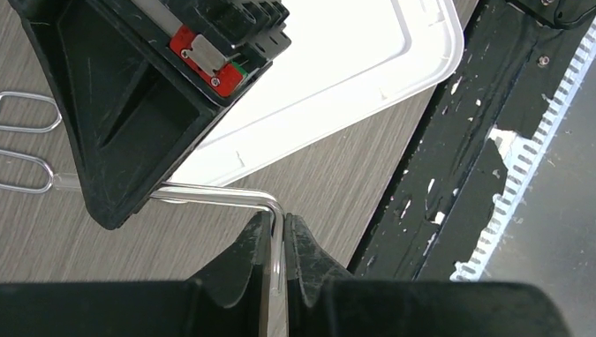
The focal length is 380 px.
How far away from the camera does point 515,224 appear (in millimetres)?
389

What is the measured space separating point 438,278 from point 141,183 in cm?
32.5

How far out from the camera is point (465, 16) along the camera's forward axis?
349 millimetres

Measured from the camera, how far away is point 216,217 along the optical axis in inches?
12.73

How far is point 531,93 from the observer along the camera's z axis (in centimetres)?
37.1

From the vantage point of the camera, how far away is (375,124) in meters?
0.34

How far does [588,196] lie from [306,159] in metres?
0.30

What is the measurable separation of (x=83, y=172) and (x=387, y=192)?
27.6cm

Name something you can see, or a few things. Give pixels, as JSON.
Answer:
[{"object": "bent clear glass rod", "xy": [211, 193]}]

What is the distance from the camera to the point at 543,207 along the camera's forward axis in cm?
39.4

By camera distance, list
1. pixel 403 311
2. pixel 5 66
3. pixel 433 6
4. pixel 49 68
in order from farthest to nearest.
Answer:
1. pixel 433 6
2. pixel 5 66
3. pixel 49 68
4. pixel 403 311

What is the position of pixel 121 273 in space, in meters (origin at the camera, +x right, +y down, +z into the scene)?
(-0.148, 0.089, 0.312)

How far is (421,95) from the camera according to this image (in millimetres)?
350

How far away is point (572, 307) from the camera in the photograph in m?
0.42

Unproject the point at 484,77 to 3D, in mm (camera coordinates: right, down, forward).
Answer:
(172, -85, 359)

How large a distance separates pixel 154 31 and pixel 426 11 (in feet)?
0.96

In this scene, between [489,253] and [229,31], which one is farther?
[489,253]

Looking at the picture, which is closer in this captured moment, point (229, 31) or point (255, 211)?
point (229, 31)
